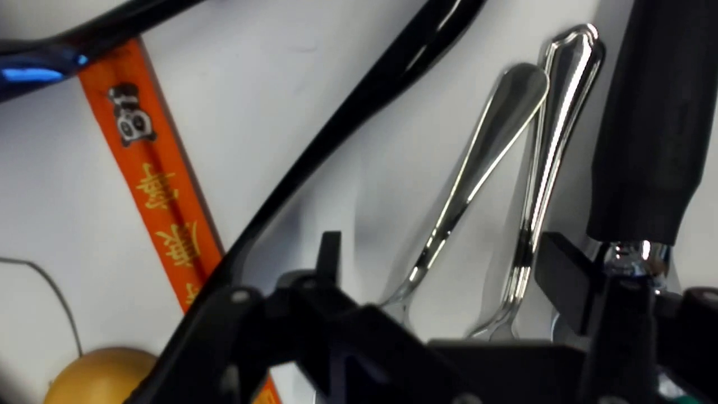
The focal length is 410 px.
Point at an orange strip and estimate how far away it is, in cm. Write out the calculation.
Location: (118, 83)
Opposite edges: (108, 55), (198, 289)
Apparent size = sqrt((198 - 108)^2 + (289 - 55)^2) = 251 px
Physical size: about 10.3 cm
Depth = focal length * physical size / apparent size = 410 * 10.3 / 251 = 16.8 cm
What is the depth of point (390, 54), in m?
0.16
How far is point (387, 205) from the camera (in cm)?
18.0
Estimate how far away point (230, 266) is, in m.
0.18
